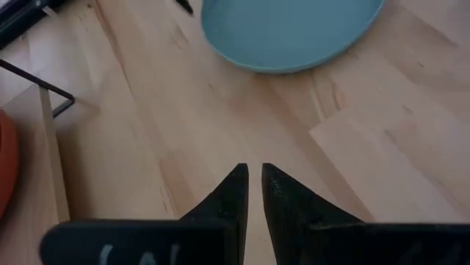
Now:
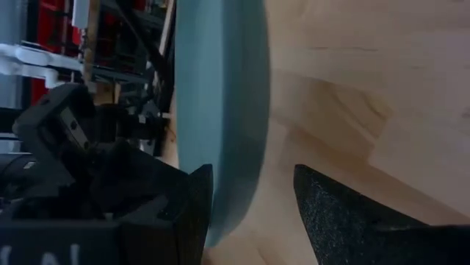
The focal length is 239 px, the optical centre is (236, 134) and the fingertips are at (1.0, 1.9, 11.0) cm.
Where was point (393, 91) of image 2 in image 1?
[355, 93]
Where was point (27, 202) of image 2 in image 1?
out of view
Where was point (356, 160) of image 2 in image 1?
[301, 127]
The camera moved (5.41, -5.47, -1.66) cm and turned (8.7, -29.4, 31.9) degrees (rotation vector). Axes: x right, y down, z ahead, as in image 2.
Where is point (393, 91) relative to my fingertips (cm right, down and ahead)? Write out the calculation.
Match in image 1: (355, 93)
Lens distortion: small
With the camera's turn undone = (355, 93) rotated by (-8.7, 29.4, -31.9) degrees = (504, -7)
Parallax in x = 504 − 393 = 111 px
Pixels from centre = 504 − 236 = 268 px
Depth = (focal length × move right − pixels from centre × move ahead) / parallax = (239 × 5.41 − 268 × (-1.66)) / 111 = (1292.99 − (-444.88)) / 111 = 1737.87 / 111 = 15.7 cm
Right of the camera = (x − centre x) × depth / focal length = (393 − 236) × 15.7 / 239 = 10.3 cm
Down from the camera = (y − centre y) × depth / focal length = (91 − 134) × 15.7 / 239 = -2.8 cm
Offset = (right, down, depth) − fingertips = (10.3, -2.8, 15.7) − (1.0, 1.9, 11.0) = (9.3, -4.7, 4.7) cm
Between the fingers? no
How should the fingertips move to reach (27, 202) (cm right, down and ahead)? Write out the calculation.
Match in image 1: out of view, so can't triangulate
Depth ≈ 16.9 cm
Right of the camera ≈ -15.0 cm
Down from the camera ≈ 4.8 cm
Offset = (right, down, depth) − fingertips = (-15.0, 4.8, 16.9) − (1.0, 1.9, 11.0) = (-16.0, 2.9, 5.9) cm
Between the fingers? no
